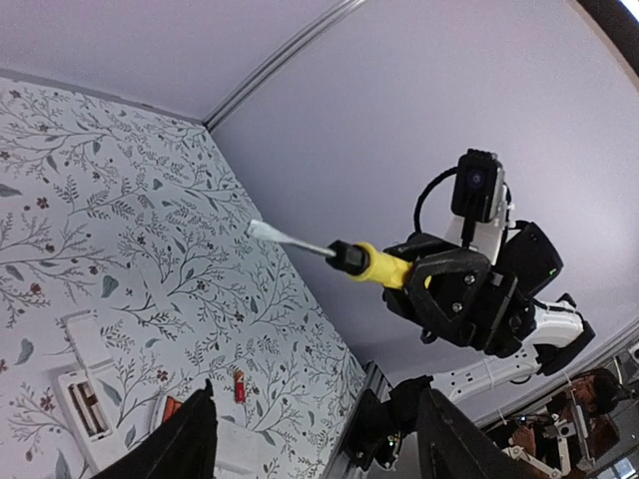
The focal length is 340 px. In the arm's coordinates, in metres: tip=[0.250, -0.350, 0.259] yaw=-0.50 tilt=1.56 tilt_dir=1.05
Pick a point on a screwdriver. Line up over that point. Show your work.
Screwdriver: pixel (369, 264)
Spot straight below the gripper: below the image
Offset right in the image ~ 0.010 m
Offset up in the image ~ 0.071 m
Image right, in the arm's axes = (cos(yaw), sin(yaw)) = (cos(-0.50), sin(-0.50)) = (0.878, -0.479)
Image up, in the arm's axes = (-sin(yaw), cos(yaw)) = (0.479, 0.878)
Move = offset right * image right + offset up * image up = 0.010 * (0.878, -0.479) + 0.071 * (0.479, 0.878) = (0.043, 0.058) m
Target = tip + move = (0.250, -0.350) + (0.043, 0.058) = (0.293, -0.292) m
Length of the move = sqrt(0.043**2 + 0.058**2) = 0.072 m
Already lined up (within 0.02 m)? 0.072 >= 0.02, so no
